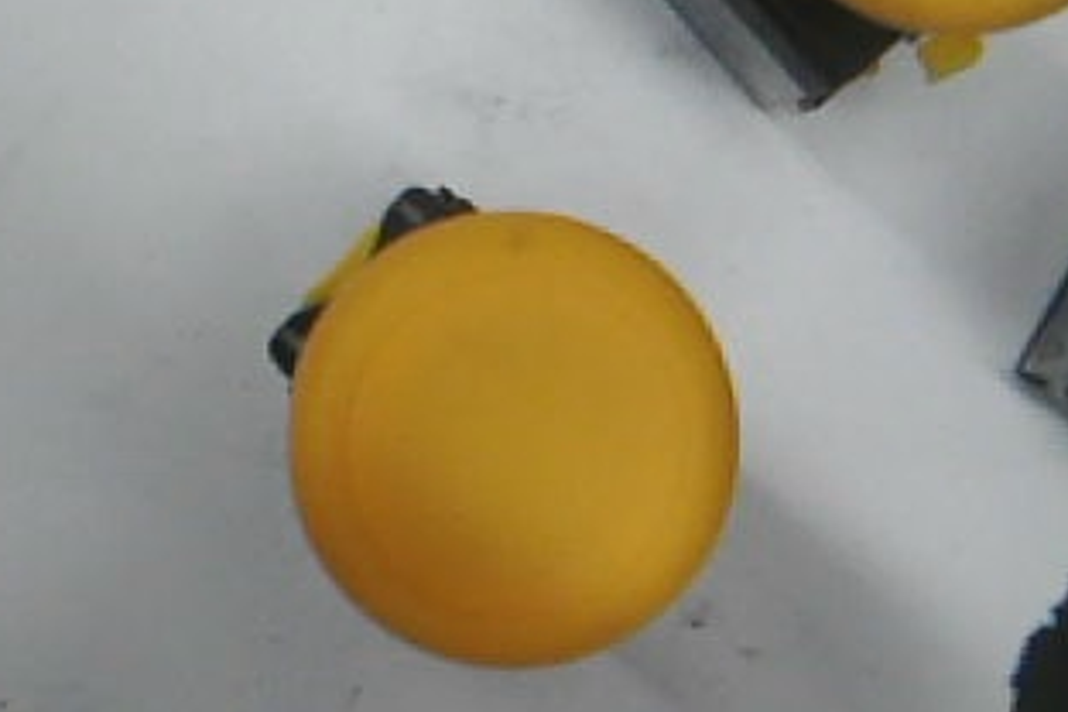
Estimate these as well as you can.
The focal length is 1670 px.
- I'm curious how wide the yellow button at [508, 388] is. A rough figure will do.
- 4 centimetres
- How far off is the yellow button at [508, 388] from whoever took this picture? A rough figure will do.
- 14 centimetres
